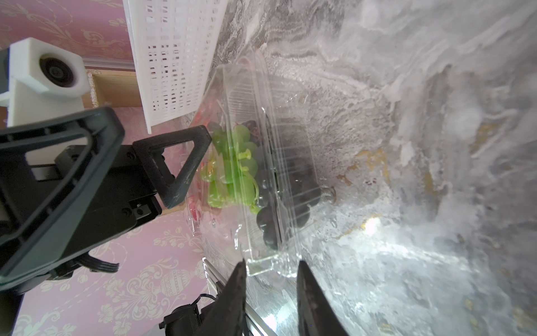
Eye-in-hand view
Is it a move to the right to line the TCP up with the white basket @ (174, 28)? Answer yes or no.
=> No
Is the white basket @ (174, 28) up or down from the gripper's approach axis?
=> Up
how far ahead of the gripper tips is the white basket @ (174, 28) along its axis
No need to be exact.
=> 19 cm
